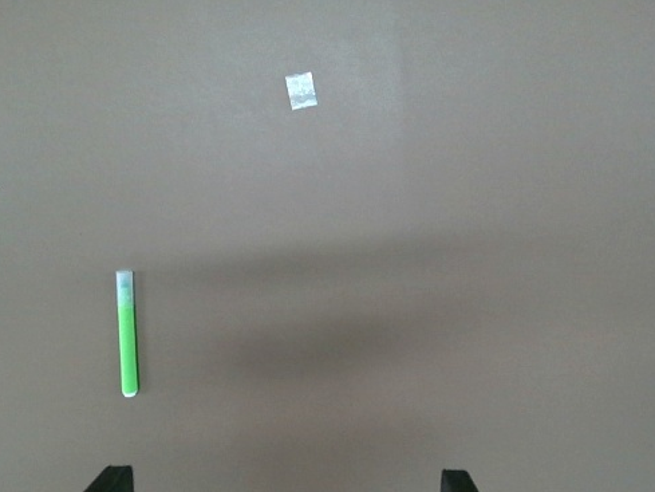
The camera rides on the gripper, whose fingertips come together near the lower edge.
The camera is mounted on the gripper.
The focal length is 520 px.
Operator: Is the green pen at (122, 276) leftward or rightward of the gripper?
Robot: Left.
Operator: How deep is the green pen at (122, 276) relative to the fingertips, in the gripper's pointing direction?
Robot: Approx. 34.7 centimeters.
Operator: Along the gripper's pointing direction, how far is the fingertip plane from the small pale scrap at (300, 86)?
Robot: Around 32.1 centimeters to go.
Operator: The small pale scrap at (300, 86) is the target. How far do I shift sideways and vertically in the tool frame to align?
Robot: Shift 0.9 centimeters to the left and 21.2 centimeters up.
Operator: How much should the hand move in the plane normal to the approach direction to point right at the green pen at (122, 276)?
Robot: The alignment correction needed for the green pen at (122, 276) in the end effector's frame is 18.5 centimeters to the left and 3.8 centimeters up.
